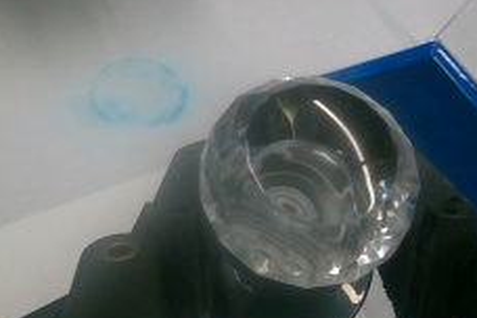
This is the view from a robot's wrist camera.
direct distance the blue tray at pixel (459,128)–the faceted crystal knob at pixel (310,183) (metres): 0.167
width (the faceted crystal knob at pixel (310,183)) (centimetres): 4.2
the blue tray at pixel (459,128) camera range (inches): 9.0
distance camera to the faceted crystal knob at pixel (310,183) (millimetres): 91
